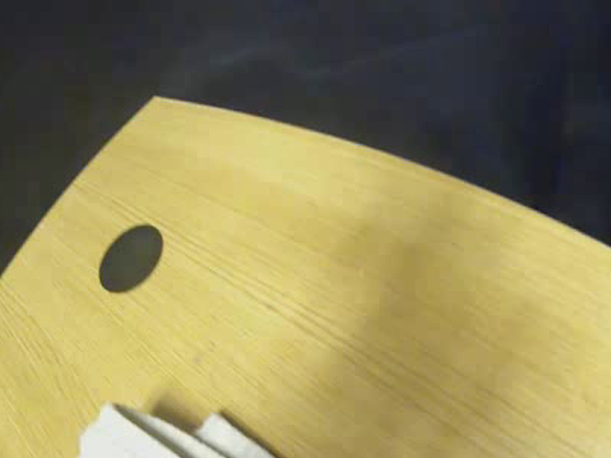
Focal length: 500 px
The table near (464, 352) appears at a camera distance of twenty centimetres.
In this image, the depth of the surface at (188, 299) is roughly twenty-seven centimetres.
Out of the surface at (269, 126) and the surface at (261, 426), closest to the camera is the surface at (261, 426).
The extra depth of the surface at (302, 208) over the surface at (188, 410) is six centimetres.
The scene depth at the surface at (140, 169) is thirty-seven centimetres.
